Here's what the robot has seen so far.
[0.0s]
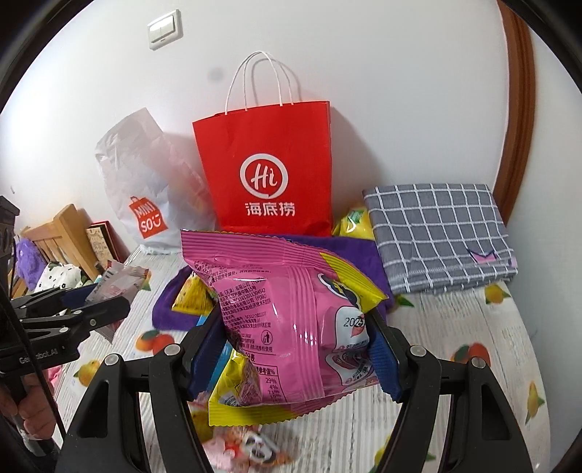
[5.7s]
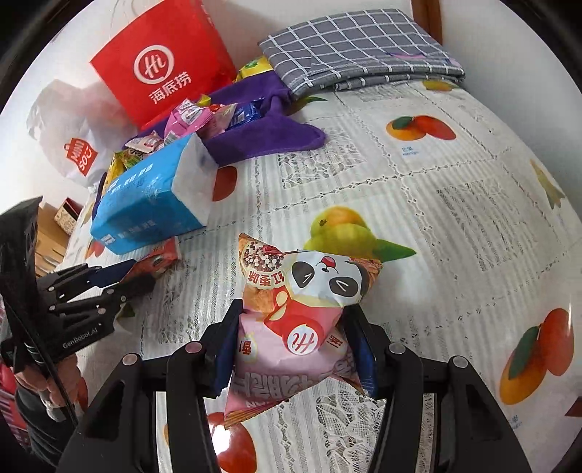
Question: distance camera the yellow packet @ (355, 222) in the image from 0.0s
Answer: Estimated at 0.424 m.

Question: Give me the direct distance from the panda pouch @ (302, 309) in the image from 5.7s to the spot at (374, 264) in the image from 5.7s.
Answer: roughly 0.046 m

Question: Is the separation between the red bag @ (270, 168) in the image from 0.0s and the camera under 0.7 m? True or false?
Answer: True.

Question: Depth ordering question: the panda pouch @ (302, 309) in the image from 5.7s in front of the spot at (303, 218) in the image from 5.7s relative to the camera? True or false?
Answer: True.

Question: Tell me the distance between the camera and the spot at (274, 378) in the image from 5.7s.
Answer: Close to 0.079 m.

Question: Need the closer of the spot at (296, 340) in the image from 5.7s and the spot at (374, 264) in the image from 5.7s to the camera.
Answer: I'd say the spot at (296, 340) in the image from 5.7s.

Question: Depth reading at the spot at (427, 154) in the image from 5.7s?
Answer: 0.170 m or so.

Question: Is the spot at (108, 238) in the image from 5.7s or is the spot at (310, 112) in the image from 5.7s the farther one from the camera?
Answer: That would be the spot at (310, 112) in the image from 5.7s.

